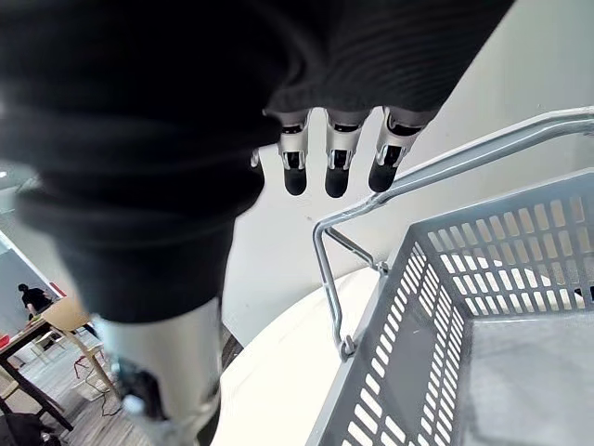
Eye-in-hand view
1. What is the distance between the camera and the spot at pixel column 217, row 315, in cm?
The spot at pixel column 217, row 315 is at a depth of 9 cm.
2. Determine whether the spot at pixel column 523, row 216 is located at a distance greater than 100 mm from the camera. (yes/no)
yes
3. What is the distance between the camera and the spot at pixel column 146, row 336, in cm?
From the lens, the spot at pixel column 146, row 336 is about 7 cm away.
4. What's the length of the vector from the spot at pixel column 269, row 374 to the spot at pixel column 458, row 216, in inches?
The straight-line distance between the spot at pixel column 269, row 374 and the spot at pixel column 458, row 216 is 17 in.
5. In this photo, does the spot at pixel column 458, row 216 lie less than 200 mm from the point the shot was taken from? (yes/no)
no
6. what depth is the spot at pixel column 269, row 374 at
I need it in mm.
The distance between the lens and the spot at pixel column 269, row 374 is 550 mm.
